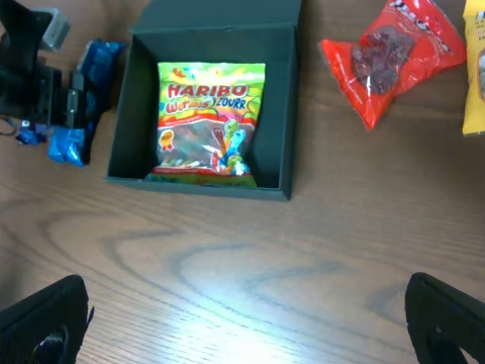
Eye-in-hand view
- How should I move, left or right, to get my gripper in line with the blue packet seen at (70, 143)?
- left
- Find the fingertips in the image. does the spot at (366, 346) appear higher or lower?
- lower
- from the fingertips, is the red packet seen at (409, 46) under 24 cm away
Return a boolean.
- false
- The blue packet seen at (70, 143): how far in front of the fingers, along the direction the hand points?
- 346 mm
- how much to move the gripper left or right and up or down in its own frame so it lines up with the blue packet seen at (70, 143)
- 232 mm to the left; 65 mm down
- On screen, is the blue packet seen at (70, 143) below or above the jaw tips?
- above
